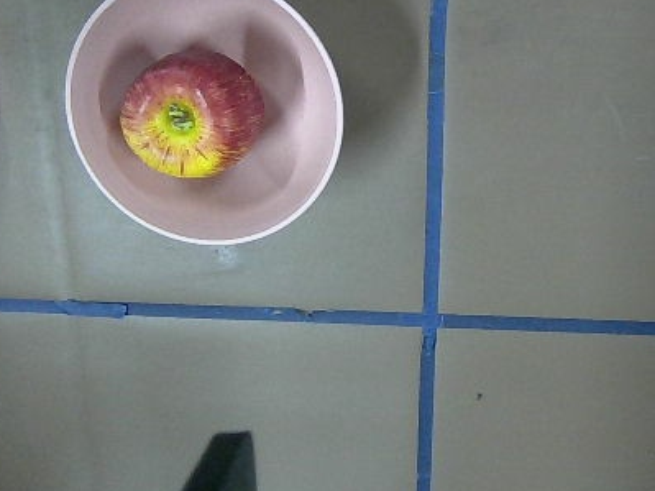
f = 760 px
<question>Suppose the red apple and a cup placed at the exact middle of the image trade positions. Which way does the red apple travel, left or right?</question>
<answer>Right</answer>
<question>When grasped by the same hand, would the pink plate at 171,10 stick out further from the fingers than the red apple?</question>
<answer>Yes</answer>
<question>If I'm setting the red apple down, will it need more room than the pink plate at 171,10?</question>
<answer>No</answer>
